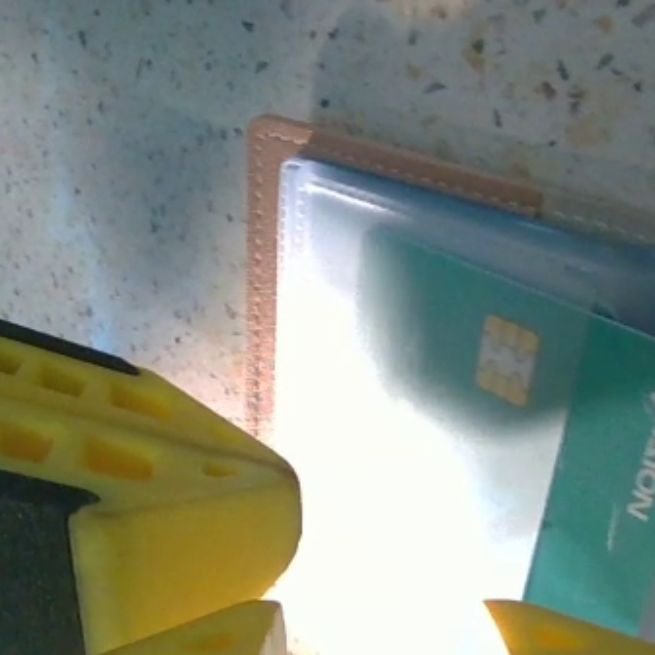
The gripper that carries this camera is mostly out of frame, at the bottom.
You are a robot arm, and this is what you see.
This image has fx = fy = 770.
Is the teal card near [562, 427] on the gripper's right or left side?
right

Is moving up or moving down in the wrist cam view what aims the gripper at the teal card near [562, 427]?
up

